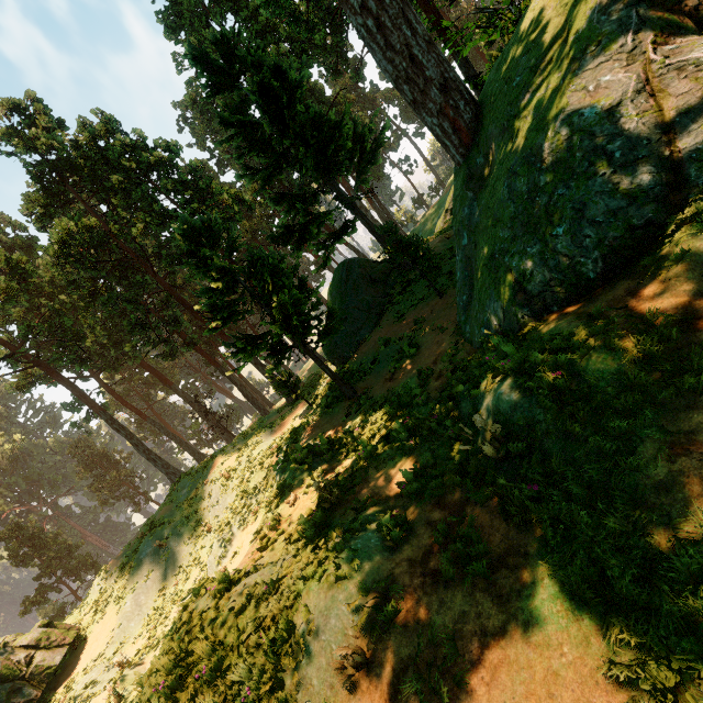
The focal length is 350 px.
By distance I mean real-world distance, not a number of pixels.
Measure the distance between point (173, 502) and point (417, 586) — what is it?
1030 inches

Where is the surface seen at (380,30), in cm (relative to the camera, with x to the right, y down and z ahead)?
(85, -942, 1030)

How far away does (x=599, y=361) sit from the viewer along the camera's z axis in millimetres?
4484

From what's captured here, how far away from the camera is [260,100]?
13.8 metres

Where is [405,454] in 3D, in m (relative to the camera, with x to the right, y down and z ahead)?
(1.26, 2.38, 8.15)

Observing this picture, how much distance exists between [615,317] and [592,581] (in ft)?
10.4

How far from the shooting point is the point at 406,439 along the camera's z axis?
27.5 ft

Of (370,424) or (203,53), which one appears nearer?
(370,424)

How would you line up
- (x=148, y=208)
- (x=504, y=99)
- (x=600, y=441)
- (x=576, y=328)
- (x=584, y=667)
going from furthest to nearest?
1. (x=148, y=208)
2. (x=504, y=99)
3. (x=576, y=328)
4. (x=600, y=441)
5. (x=584, y=667)

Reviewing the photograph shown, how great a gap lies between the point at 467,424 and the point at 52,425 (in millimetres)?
99562

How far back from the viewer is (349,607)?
5.04 metres

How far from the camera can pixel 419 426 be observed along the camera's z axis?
8305 millimetres

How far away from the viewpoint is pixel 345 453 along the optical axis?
10.7m

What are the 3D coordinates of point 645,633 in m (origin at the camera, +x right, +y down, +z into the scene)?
(2.27, 2.17, 2.71)

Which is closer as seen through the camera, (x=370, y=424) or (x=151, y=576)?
(x=370, y=424)

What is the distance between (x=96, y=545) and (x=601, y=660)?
92721 millimetres

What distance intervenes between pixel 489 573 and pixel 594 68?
8.17 metres

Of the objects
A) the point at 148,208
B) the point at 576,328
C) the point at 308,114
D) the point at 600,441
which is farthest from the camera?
the point at 148,208

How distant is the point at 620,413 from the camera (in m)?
3.89

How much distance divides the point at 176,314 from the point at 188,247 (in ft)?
52.2

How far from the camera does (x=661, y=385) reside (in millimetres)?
3766

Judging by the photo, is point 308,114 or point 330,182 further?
point 330,182

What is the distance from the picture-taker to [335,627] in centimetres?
493
